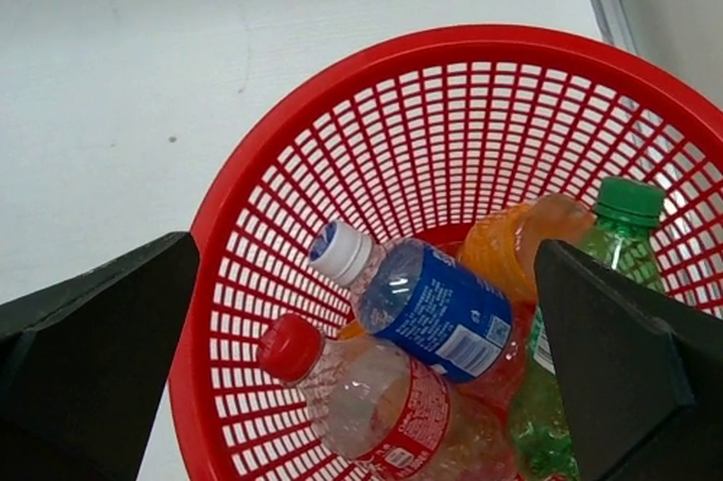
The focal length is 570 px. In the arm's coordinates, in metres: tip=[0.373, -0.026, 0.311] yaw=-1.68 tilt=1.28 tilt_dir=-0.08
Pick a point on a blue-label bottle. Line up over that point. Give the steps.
Blue-label bottle: at (438, 311)
Spot straight below the gripper: (405, 334)
Error right in the image ~ 0.017 m
Error up in the image ~ 0.011 m
Image right, in the arm's axes = (cos(yaw), sin(yaw)) = (cos(-1.68), sin(-1.68)) = (-0.109, -0.994)
Image up, in the arm's axes = (-sin(yaw), cos(yaw)) = (0.994, -0.109)
Move = error right * image right + error up * image up = 0.017 * (-0.109, -0.994) + 0.011 * (0.994, -0.109) = (0.009, -0.018) m
Target = tip + move = (0.373, -0.026) + (0.009, -0.018) = (0.382, -0.044) m
Length of the move = sqrt(0.009**2 + (-0.018)**2) = 0.02012 m
Already lined up (within 0.02 m)? 0.02012 >= 0.02, so no
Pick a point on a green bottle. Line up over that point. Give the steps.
Green bottle: at (619, 231)
Spot straight below the gripper: (405, 334)
Error right in the image ~ 0.100 m
Error up in the image ~ 0.038 m
Image right, in the arm's axes = (cos(yaw), sin(yaw)) = (cos(-1.68), sin(-1.68)) = (-0.109, -0.994)
Image up, in the arm's axes = (-sin(yaw), cos(yaw)) = (0.994, -0.109)
Move = error right * image right + error up * image up = 0.100 * (-0.109, -0.994) + 0.038 * (0.994, -0.109) = (0.027, -0.104) m
Target = tip + move = (0.373, -0.026) + (0.027, -0.104) = (0.400, -0.130) m
Length of the move = sqrt(0.027**2 + (-0.104)**2) = 0.107 m
Already lined up (within 0.02 m)? 0.107 >= 0.02, so no
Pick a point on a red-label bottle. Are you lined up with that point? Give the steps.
Red-label bottle: at (388, 405)
Spot straight below the gripper: (405, 334)
Error right in the image ~ -0.007 m
Error up in the image ~ -0.035 m
Image right, in the arm's axes = (cos(yaw), sin(yaw)) = (cos(-1.68), sin(-1.68)) = (-0.109, -0.994)
Image up, in the arm's axes = (-sin(yaw), cos(yaw)) = (0.994, -0.109)
Move = error right * image right + error up * image up = -0.007 * (-0.109, -0.994) + (-0.035) * (0.994, -0.109) = (-0.034, 0.011) m
Target = tip + move = (0.373, -0.026) + (-0.034, 0.011) = (0.339, -0.015) m
Length of the move = sqrt((-0.034)**2 + 0.011**2) = 0.036 m
Lined up (within 0.02 m)? 0.036 >= 0.02, so no
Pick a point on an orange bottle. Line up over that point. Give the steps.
Orange bottle: at (525, 239)
Spot straight below the gripper: (405, 334)
Error right in the image ~ 0.067 m
Error up in the image ~ 0.055 m
Image right, in the arm's axes = (cos(yaw), sin(yaw)) = (cos(-1.68), sin(-1.68)) = (-0.109, -0.994)
Image up, in the arm's axes = (-sin(yaw), cos(yaw)) = (0.994, -0.109)
Move = error right * image right + error up * image up = 0.067 * (-0.109, -0.994) + 0.055 * (0.994, -0.109) = (0.047, -0.073) m
Target = tip + move = (0.373, -0.026) + (0.047, -0.073) = (0.420, -0.099) m
Length of the move = sqrt(0.047**2 + (-0.073)**2) = 0.087 m
Already lined up (within 0.02 m)? 0.087 >= 0.02, so no
